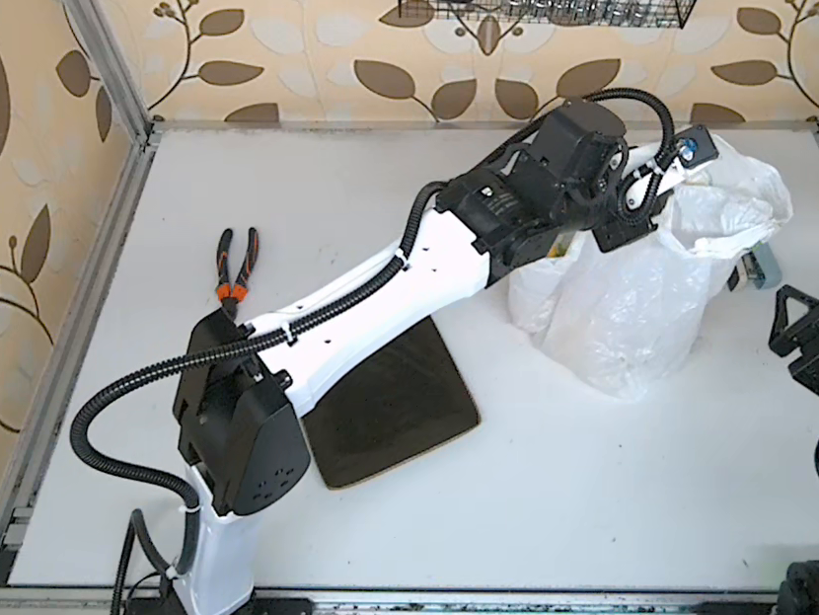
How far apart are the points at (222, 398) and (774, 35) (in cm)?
99.0
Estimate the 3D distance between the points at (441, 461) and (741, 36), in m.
0.775
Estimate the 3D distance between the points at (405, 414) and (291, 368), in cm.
46.3
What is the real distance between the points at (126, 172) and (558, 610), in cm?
94.8
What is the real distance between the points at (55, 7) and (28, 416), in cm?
56.8
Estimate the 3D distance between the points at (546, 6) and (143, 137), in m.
0.751
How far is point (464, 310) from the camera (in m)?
1.013
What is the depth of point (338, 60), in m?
1.171
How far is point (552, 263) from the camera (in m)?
0.783
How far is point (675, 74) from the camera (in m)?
1.191
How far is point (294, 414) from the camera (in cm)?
46.2
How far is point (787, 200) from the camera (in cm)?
80.3
